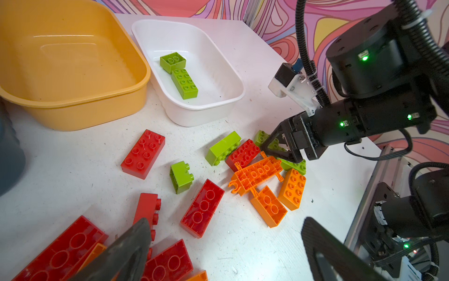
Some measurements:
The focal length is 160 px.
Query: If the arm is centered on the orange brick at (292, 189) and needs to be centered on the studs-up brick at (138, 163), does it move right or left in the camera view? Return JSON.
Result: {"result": "left"}
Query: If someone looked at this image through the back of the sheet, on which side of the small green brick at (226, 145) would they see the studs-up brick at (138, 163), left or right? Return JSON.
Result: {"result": "right"}
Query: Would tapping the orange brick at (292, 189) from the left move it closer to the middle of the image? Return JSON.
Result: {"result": "no"}
